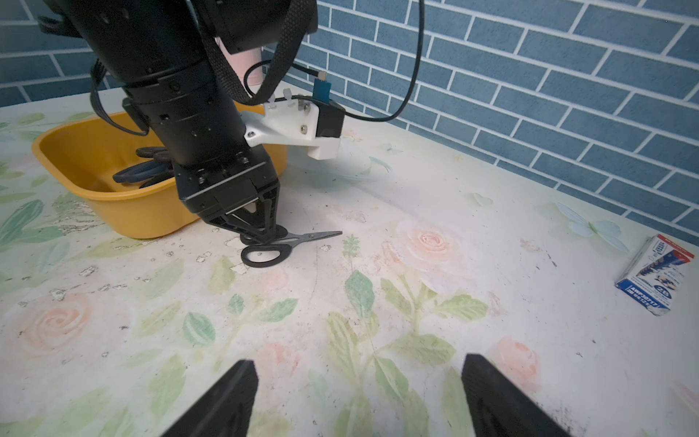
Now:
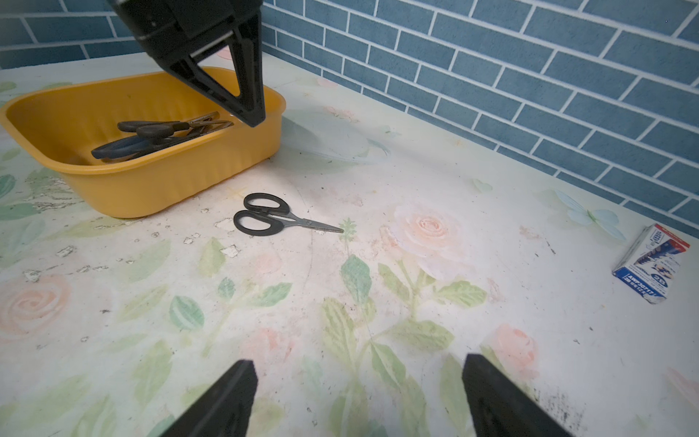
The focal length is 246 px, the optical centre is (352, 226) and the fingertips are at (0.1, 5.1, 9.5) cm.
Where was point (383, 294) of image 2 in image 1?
[385, 308]
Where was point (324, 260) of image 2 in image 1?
[328, 276]
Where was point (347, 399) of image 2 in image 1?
[352, 412]
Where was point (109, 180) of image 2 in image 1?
[129, 204]
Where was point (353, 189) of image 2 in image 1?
[356, 206]
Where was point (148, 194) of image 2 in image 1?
[163, 215]
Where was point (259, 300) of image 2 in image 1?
[266, 316]
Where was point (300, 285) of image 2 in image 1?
[306, 300]
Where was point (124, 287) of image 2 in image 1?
[141, 304]
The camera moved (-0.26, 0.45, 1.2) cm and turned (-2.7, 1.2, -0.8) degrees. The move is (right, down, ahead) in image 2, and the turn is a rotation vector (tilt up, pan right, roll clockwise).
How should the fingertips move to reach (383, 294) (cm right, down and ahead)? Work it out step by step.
Same point in image 1: (385, 308)
Lens distortion: small
Without the rotation = (385, 308) rotated by (2.7, -1.2, 0.8) degrees = (378, 296)
Disparity in x = 378 - 383 = -5 px, too small to triangulate
Depth by eye ≈ 24.5 cm
Right of the camera ≈ 3.0 cm
Down from the camera ≈ 6.3 cm
From the fingertips = (right, down, depth) - fingertips = (3.0, 6.3, 24.5) - (0.1, 5.1, 9.5) = (2.9, 1.2, 15.0) cm
Would the fingertips close on that exact spot? no
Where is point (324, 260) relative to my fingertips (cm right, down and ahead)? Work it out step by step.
Same point in image 1: (328, 276)
Lens distortion: small
Without the rotation = (328, 276) rotated by (2.7, -1.2, 0.8) degrees = (322, 264)
Disparity in y = 264 - 260 = 4 px, too small to triangulate
Depth by eye ≈ 25.9 cm
Right of the camera ≈ -3.0 cm
Down from the camera ≈ 3.3 cm
From the fingertips = (right, down, depth) - fingertips = (-3.0, 3.3, 25.9) - (0.1, 5.1, 9.5) = (-3.1, -1.8, 16.4) cm
Would the fingertips close on that exact spot? no
